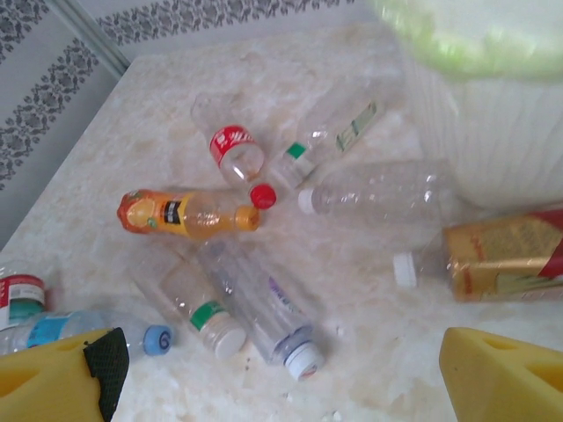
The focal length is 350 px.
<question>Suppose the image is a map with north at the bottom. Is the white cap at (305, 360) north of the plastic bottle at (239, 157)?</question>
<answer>Yes</answer>
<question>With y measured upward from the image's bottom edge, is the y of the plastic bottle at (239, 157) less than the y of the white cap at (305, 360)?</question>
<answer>No</answer>
